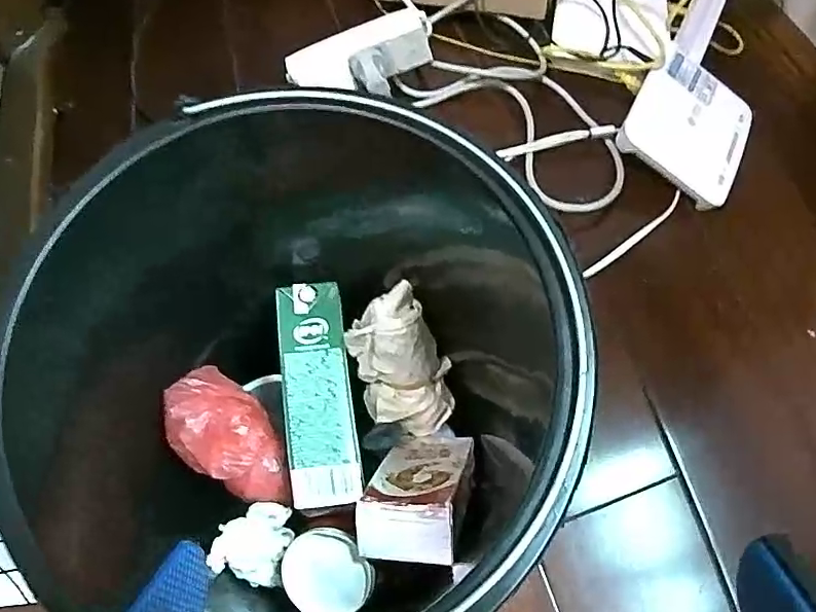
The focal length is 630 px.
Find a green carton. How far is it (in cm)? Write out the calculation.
Location: (317, 394)
Edges: (283, 401), (351, 392)
Apparent size = √((351 - 283)² + (401 - 392)²) = 69 px
True size ≈ 3.9 cm
Distance = focal length · true size / apparent size = 630 · 3.9 / 69 = 35.6 cm
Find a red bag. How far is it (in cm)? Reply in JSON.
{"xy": [221, 435], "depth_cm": 32.9}
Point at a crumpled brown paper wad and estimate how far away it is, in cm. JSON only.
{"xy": [399, 363], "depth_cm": 35.8}
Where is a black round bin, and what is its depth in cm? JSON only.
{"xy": [568, 307], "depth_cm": 22.0}
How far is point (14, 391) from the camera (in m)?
0.21
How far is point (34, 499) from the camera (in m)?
0.20
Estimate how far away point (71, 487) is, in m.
0.24
